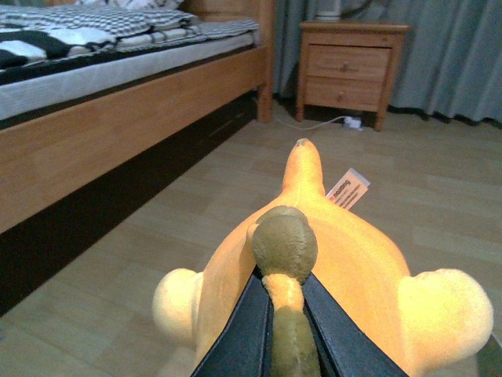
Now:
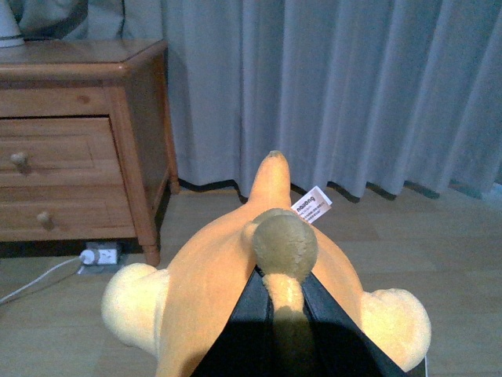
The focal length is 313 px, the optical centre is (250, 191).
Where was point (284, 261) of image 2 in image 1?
moved
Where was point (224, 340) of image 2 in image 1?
on the gripper
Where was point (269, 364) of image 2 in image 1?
on the gripper
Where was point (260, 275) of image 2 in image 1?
on the gripper
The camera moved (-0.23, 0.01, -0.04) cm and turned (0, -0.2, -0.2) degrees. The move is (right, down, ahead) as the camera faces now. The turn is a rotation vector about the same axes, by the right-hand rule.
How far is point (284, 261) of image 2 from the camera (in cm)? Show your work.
Same point in image 1: it moved, so can't triangulate
Estimated depth: about 7.3 cm
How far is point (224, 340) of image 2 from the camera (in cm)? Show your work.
Same point in image 1: it moves with the camera, so can't triangulate
Estimated depth: about 6.4 cm
